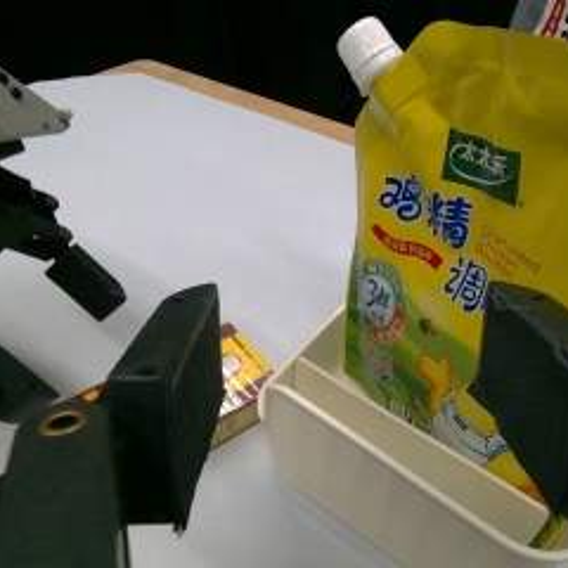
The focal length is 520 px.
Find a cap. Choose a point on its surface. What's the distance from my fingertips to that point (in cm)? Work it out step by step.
Where the fingertips would meet: pixel (347, 313), depth ≈ 11.2 cm
Cap: pixel (368, 50), depth ≈ 19.3 cm
Ahead = object depth - fingertip depth = 19.3 - 11.2 = 8.1 cm
Right of the fingertips ≈ 1.4 cm
Down from the fingertips ≈ -9.4 cm
Straight-line distance = √(ahead² + right² + down²) = √(8.1² + 1.4² + (-9.4)²) = 12.5 cm
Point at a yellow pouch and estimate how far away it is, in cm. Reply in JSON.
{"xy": [538, 140], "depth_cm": 15.5}
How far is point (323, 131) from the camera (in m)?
0.601
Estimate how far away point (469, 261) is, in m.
0.200
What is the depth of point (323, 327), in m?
0.281
